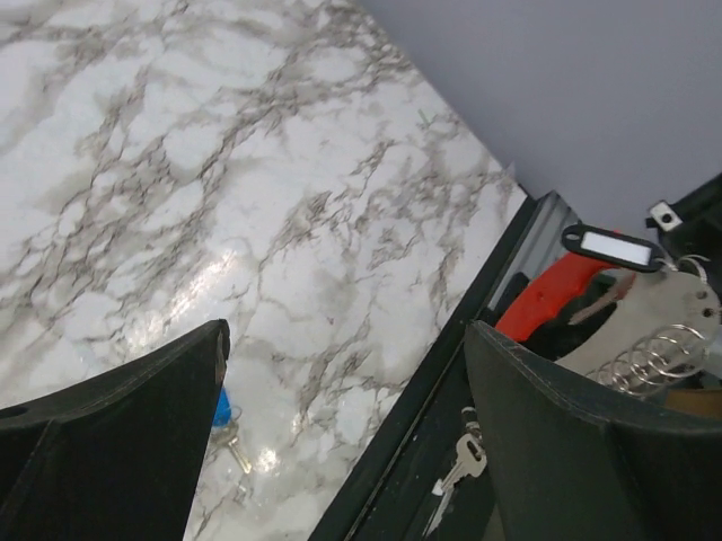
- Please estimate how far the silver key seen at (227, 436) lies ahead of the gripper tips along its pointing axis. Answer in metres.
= 0.051
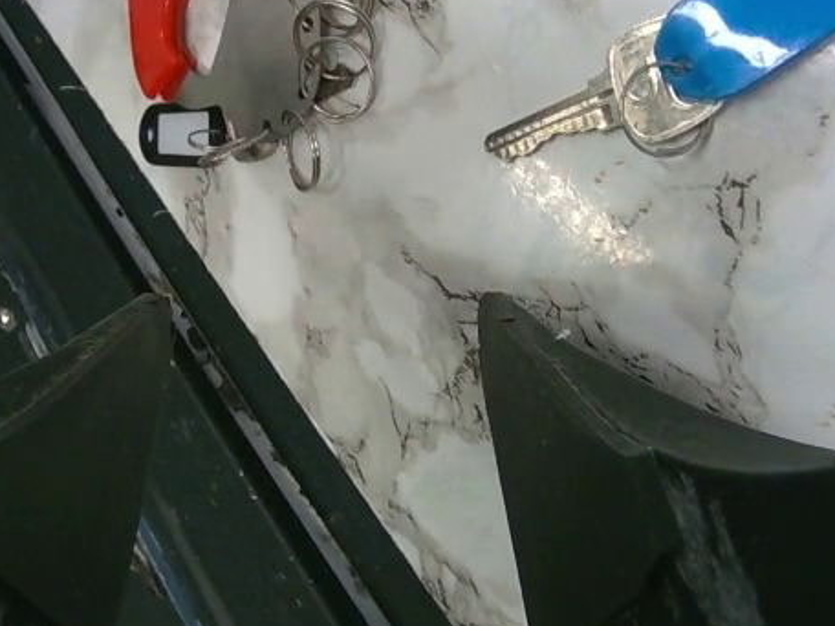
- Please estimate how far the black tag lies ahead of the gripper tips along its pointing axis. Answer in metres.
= 0.100
